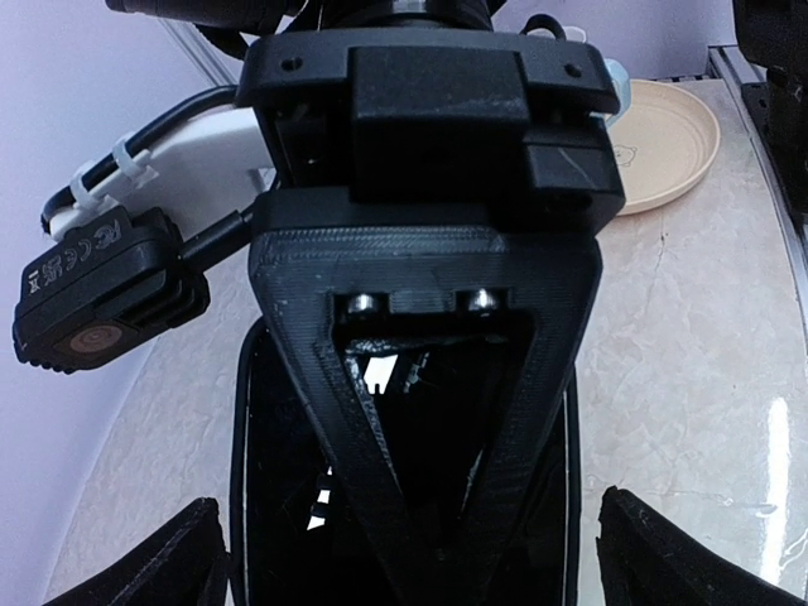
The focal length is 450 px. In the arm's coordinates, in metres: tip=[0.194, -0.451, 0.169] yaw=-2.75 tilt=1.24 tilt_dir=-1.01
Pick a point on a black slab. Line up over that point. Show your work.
Black slab: pixel (272, 485)
Spot straight below the gripper: (411, 524)
Gap right in the picture ≈ -0.019 m
Gap up in the picture ≈ 0.004 m
Picture right, in the arm's axes = (cos(yaw), sin(yaw)) = (cos(-2.75), sin(-2.75)) = (-0.924, -0.382)
Picture up, in the arm's axes = (-sin(yaw), cos(yaw)) = (0.382, -0.924)
Move = gap right × picture right + gap up × picture up = -0.019 × (-0.924, -0.382) + 0.004 × (0.382, -0.924) = (0.019, 0.004) m
New position = tip + move = (0.194, -0.451) + (0.019, 0.004) = (0.213, -0.447) m
Length of the move = √(0.019² + 0.004²) = 0.019 m
Already lined up (within 0.02 m)? 0.019 < 0.02, so yes
